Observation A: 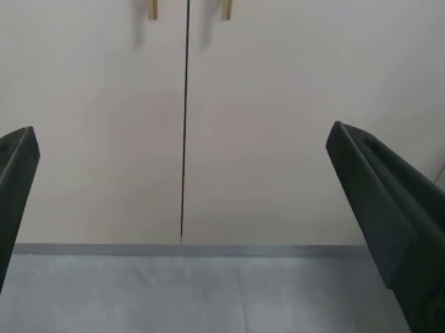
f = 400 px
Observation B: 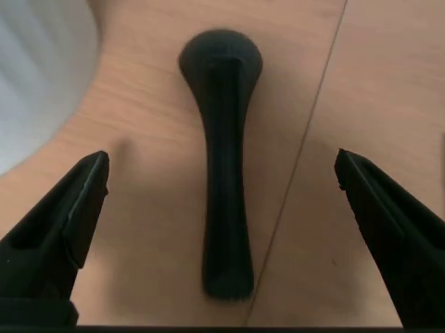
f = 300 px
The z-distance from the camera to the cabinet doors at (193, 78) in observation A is 50.7 cm.
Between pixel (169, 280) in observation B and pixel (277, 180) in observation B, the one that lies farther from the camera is pixel (277, 180) in observation B.
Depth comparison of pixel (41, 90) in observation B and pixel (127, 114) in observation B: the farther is pixel (127, 114) in observation B.
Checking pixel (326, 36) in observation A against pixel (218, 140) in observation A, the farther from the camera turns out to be pixel (218, 140) in observation A.
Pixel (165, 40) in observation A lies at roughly 46.7 cm from the camera.
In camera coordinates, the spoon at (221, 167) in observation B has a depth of 15.3 cm.
